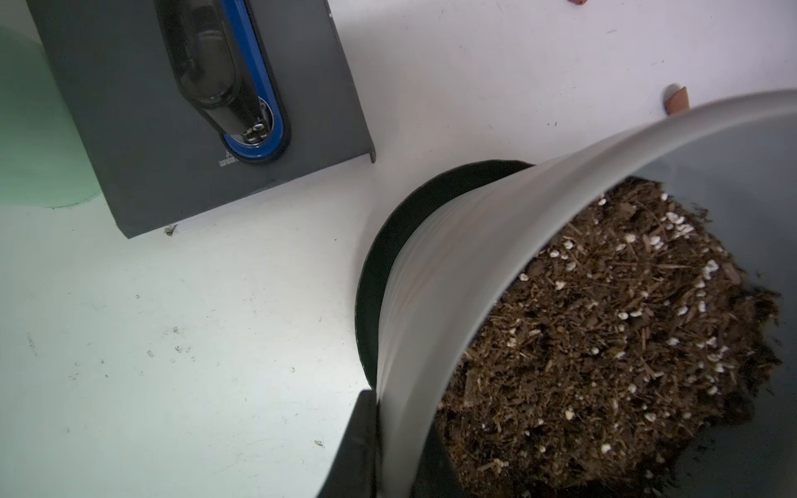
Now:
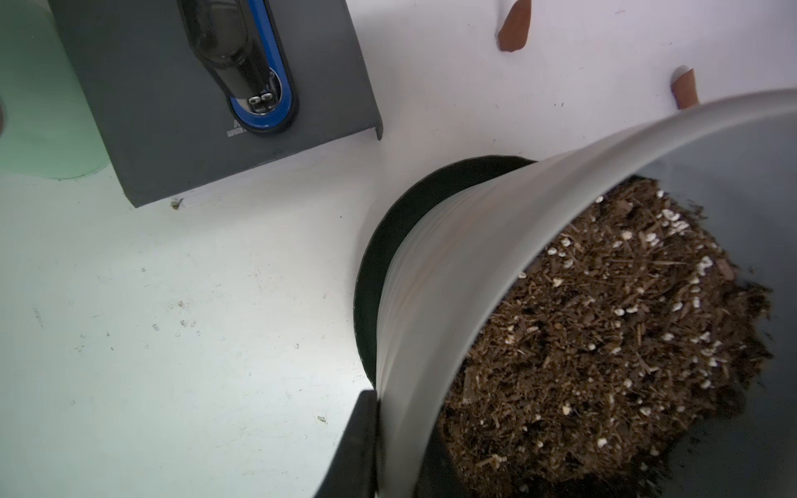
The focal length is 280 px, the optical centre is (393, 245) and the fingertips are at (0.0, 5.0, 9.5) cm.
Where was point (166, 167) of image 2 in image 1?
[158, 198]
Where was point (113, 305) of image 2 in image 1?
[107, 332]
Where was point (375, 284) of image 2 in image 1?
[374, 295]
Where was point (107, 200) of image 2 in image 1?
[99, 228]
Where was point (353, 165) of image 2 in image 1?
[347, 186]
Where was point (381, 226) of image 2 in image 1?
[380, 236]
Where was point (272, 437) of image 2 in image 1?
[268, 462]
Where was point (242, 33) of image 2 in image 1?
[230, 71]
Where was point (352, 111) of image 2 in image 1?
[344, 138]
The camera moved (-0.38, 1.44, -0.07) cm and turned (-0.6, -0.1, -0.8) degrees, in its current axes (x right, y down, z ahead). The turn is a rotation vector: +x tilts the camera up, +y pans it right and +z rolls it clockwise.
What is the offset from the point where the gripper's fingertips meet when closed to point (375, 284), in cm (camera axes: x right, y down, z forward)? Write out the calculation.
Same point in image 1: (374, 295)
Lens distortion: small
Corrected for the turn = (374, 295) rotated by (0.6, 0.1, 0.8) degrees = (374, 292)
Shift in y = 292 - 284 = 8 px, too small to triangulate
Estimated depth ≈ 22.5 cm
Right of the camera ≈ -1.5 cm
Down from the camera ≈ 2.9 cm
Offset = (right, down, depth) - fingertips = (-1.5, 2.9, 22.5) - (0.0, 5.0, 9.5) = (-1.5, -2.1, 13.0) cm
Would closing now pinch that exact spot? no
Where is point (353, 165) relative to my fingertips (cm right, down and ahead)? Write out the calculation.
Same point in image 1: (347, 186)
Lens distortion: small
Corrected for the turn = (347, 186) rotated by (0.6, 0.1, 0.8) degrees = (348, 182)
Shift in y = 182 - 165 = 17 px
Pixels from centre = 182 - 245 = -63 px
Depth = (focal length · move down - pixels from centre · move ahead) / shift = (280 · 1.44 - (-63) · (-0.07)) / 17 = (403.2 - 4.41) / 17 = 398.79 / 17 = 23.5 cm
Right of the camera ≈ -3.4 cm
Down from the camera ≈ -6.3 cm
Offset = (right, down, depth) - fingertips = (-3.4, -6.3, 23.5) - (0.0, 5.0, 9.5) = (-3.4, -11.3, 14.0) cm
Would closing now pinch that exact spot? no
